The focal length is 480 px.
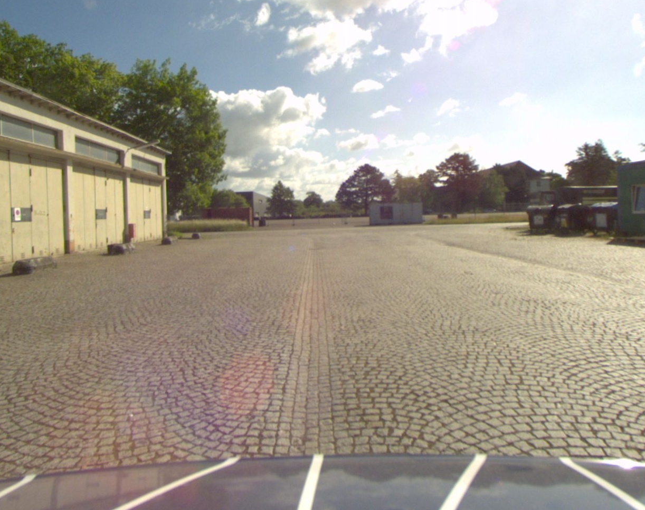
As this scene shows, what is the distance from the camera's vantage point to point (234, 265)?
15270mm

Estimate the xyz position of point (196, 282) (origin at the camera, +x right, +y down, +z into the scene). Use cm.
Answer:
(-303, 62, 1157)

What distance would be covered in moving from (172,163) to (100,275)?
67.9 feet

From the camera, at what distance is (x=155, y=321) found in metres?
7.52

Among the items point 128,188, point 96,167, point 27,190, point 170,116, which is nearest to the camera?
point 27,190

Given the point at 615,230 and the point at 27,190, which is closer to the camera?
the point at 27,190

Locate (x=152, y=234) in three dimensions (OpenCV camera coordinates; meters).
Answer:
(-10.07, -1.31, 28.29)

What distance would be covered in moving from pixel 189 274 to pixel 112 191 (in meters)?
12.2

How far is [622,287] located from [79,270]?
45.7 ft

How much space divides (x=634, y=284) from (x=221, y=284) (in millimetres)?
8642

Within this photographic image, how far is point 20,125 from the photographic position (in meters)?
15.8

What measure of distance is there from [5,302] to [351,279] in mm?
7132

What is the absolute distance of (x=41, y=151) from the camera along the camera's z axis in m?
16.1

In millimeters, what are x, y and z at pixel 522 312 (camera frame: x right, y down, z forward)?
(2912, 810, 7105)

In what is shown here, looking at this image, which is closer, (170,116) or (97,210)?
(97,210)

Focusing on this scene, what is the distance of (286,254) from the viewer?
63.2ft

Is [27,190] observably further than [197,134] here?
No

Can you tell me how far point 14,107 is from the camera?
15.1 metres

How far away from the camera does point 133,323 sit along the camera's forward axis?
734 centimetres

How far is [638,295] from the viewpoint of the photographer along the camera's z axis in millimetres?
8388

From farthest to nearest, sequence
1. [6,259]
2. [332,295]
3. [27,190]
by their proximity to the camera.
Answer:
[27,190]
[6,259]
[332,295]

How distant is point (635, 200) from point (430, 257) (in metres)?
10.6

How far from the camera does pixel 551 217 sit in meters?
24.8
